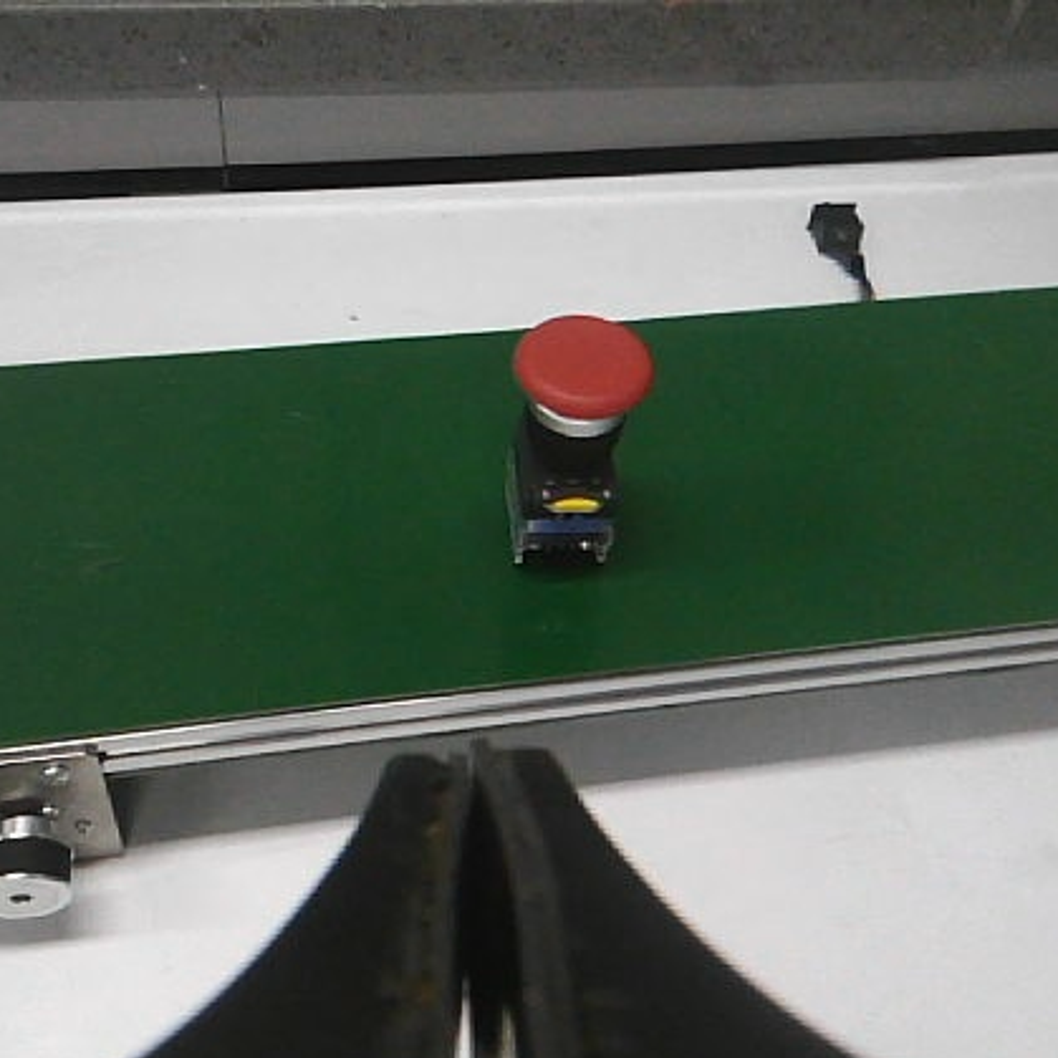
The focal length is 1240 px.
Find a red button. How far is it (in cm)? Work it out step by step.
Pixel: (582, 367)
Opposite edges: (513, 367), (652, 367)
Size in pixels = 652 − 513 = 139 px
True size ≈ 3.7 cm
Distance = focal length × true size ÷ size in pixels = 1240 × 3.7 ÷ 139 = 33.0 cm
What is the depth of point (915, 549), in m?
0.40
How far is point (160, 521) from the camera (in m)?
0.39
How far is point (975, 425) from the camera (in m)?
0.43
